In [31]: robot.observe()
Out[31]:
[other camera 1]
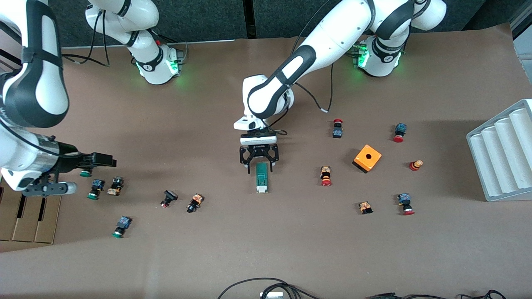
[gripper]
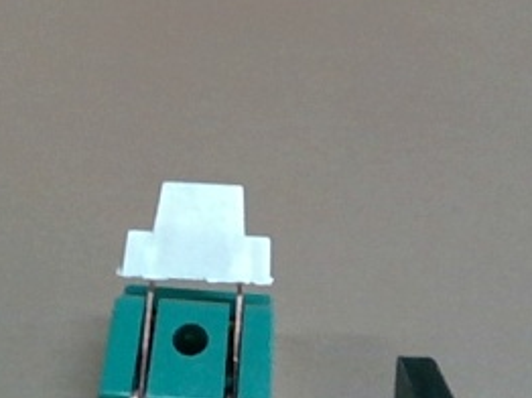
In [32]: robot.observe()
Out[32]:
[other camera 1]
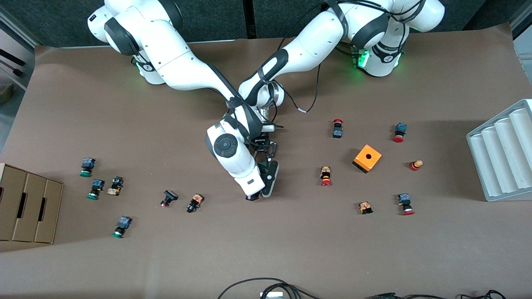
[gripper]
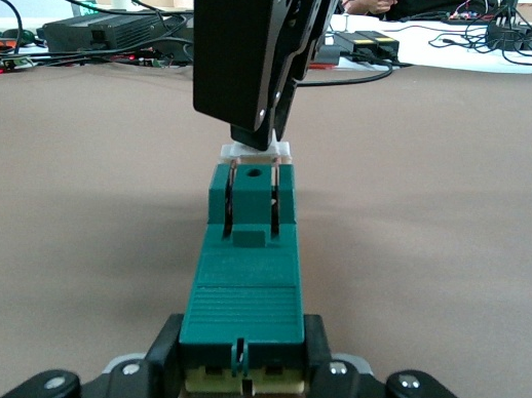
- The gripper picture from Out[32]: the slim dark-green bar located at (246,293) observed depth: 0.15 m
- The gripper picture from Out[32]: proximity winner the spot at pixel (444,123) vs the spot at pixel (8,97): the spot at pixel (444,123)
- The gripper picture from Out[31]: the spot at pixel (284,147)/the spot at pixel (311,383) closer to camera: the spot at pixel (311,383)
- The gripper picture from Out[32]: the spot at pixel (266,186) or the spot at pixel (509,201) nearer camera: the spot at pixel (266,186)
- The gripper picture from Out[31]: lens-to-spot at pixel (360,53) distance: 0.34 m
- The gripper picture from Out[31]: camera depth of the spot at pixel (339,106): 0.32 m
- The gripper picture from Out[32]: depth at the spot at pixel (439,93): 0.48 m
